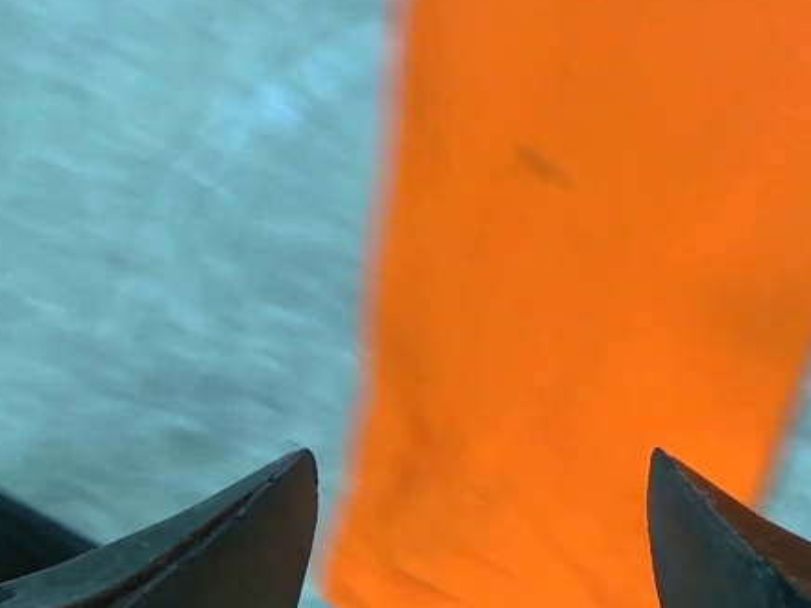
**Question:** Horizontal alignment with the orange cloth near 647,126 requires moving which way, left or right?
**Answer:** Right.

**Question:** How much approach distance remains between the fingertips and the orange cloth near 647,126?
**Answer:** 17 centimeters.

